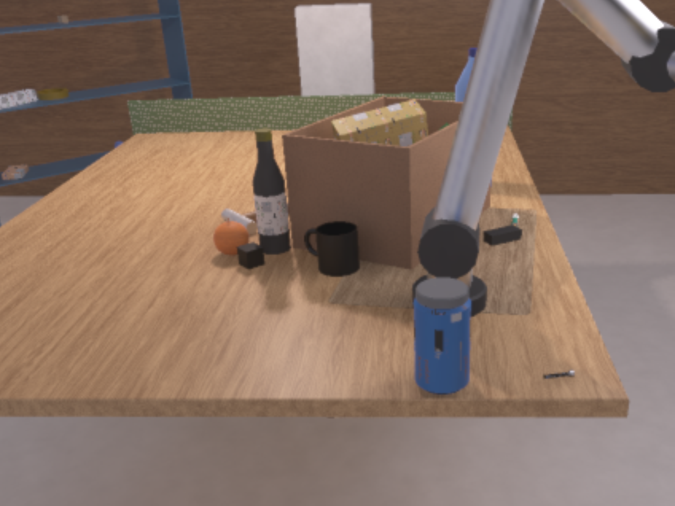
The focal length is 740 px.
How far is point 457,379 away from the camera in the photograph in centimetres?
93.7

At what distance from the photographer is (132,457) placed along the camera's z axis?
6.709 ft

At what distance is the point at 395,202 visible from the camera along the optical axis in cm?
129.4

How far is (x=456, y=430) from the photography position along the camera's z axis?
6.744 feet

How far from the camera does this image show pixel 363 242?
1361mm

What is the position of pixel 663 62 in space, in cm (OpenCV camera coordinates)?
(47.1, -27.4, 106.8)

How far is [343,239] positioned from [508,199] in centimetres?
53.1

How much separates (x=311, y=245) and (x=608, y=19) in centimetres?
62.8

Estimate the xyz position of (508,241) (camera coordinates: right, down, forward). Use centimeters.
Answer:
(33.0, -2.3, 141.7)

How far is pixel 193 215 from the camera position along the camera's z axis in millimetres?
1673

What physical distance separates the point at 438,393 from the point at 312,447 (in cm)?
115.6

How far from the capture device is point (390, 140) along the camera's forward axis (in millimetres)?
1400

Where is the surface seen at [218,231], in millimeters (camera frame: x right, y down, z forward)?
(-221, -39, 1415)

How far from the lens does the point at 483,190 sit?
42.55 inches

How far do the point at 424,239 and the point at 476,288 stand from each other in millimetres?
130

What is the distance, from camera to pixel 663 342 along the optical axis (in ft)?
7.96
